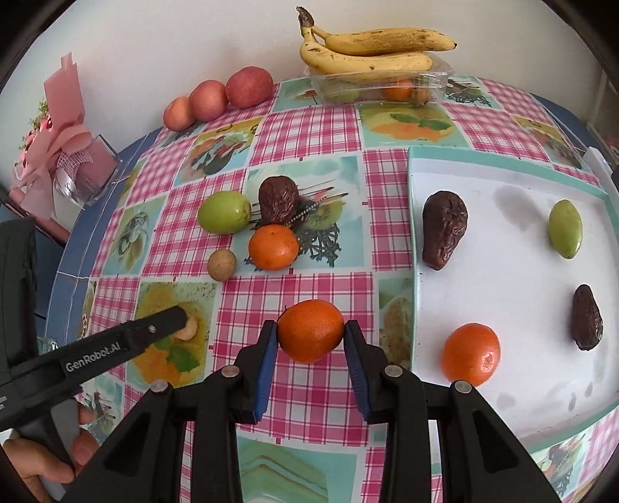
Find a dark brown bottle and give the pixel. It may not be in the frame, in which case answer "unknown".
unknown

What's the depth of the small brown fruit seen at (221, 264) in this frame? It may not be in the frame, in which case answer "unknown".
~17.6 centimeters

What is the distance between the surface at (312, 304) and the tablecloth seen at (317, 136), measured point to point? It may not be in the frame, in which case answer "unknown".
~19.9 centimeters

